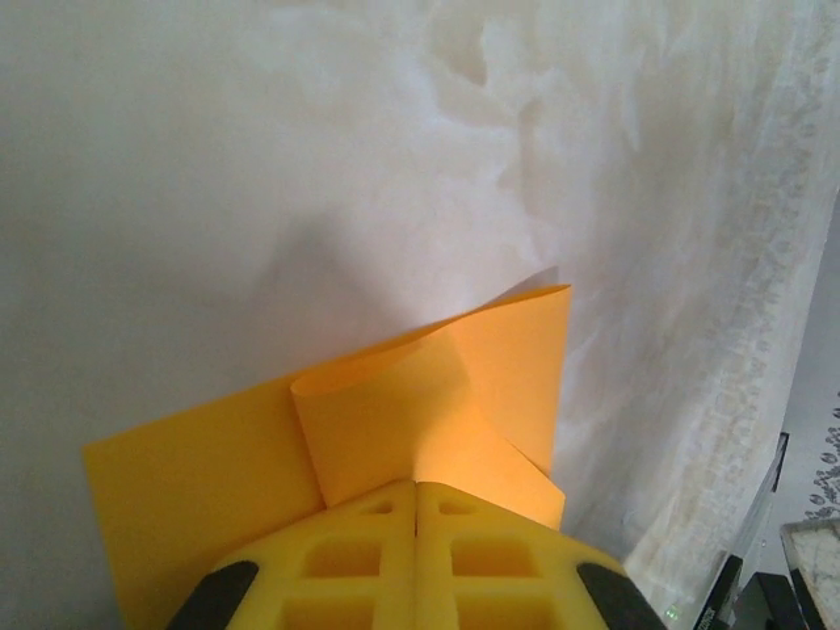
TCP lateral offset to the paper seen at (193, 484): Left by 2.8 cm.
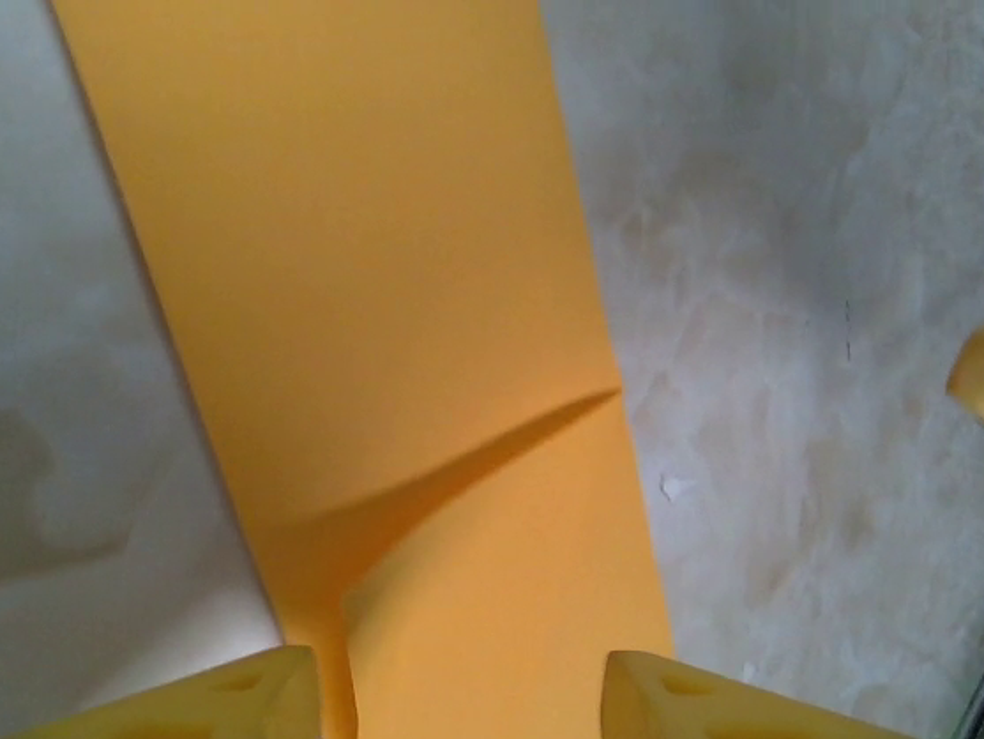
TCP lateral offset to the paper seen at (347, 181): Left by 2.0 cm.
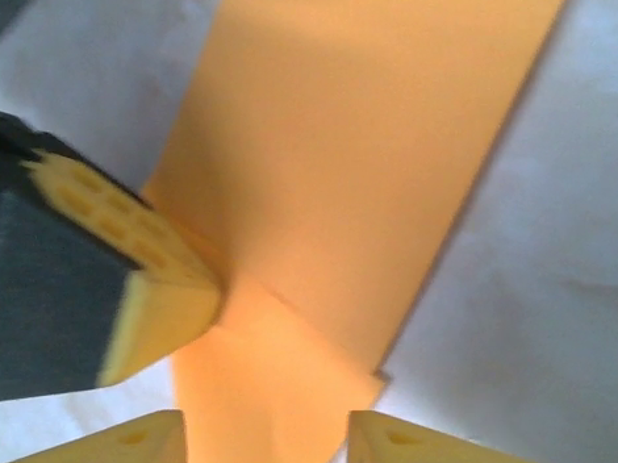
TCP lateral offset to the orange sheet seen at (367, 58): Right by 2.7 cm.
